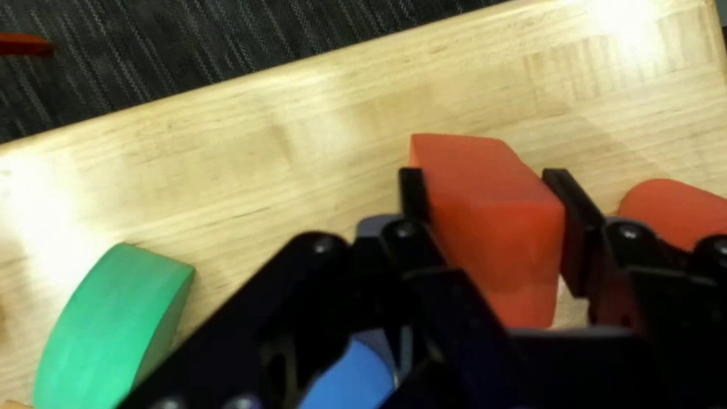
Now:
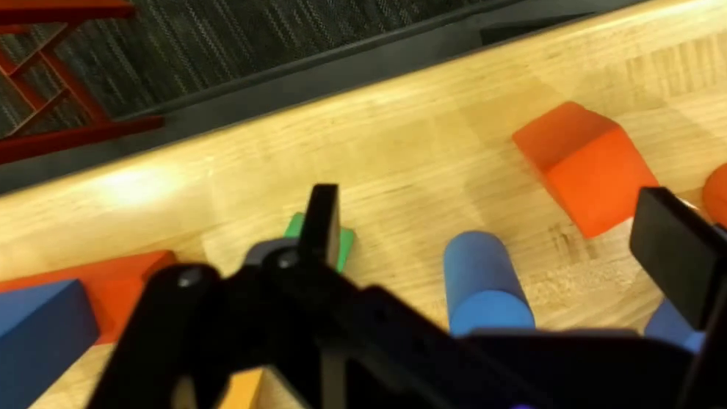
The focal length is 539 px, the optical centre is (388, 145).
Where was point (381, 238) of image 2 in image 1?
[230, 275]
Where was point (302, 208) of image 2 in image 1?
[128, 237]
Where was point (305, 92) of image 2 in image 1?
hidden
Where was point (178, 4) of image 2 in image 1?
[101, 43]
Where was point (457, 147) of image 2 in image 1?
[324, 160]
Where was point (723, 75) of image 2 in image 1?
[633, 78]
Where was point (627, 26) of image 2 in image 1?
[522, 16]
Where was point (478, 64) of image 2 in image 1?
[349, 57]
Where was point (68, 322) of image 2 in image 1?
out of view
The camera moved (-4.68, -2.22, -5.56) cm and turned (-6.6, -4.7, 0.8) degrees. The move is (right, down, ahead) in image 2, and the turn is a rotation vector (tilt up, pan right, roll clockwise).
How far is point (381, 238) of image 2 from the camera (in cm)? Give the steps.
In image 1: (230, 275)
Lens distortion: small
Without the rotation = (230, 275) rotated by (6.6, 4.7, -0.8) degrees = (281, 211)
Disparity in x = 281 - 381 = -100 px
Pixels from centre = 281 - 388 = -107 px
Depth = (focal length * move right - pixels from centre * move ahead) / disparity = (539 * (-4.68) - (-107) * (-5.56)) / (-100) = (-2522.52 - 594.92) / (-100) = -3117.44 / (-100) = 31.2 cm
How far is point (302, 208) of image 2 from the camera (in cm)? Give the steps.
In image 1: (128, 237)
Lens distortion: small
Without the rotation = (128, 237) rotated by (6.6, 4.7, -0.8) degrees = (184, 175)
Disparity in x = 184 - 302 = -118 px
Pixels from centre = 184 - 388 = -204 px
Depth = (focal length * move right - pixels from centre * move ahead) / disparity = (539 * (-4.68) - (-204) * (-5.56)) / (-118) = (-2522.52 - 1134.24) / (-118) = -3656.76 / (-118) = 31.0 cm
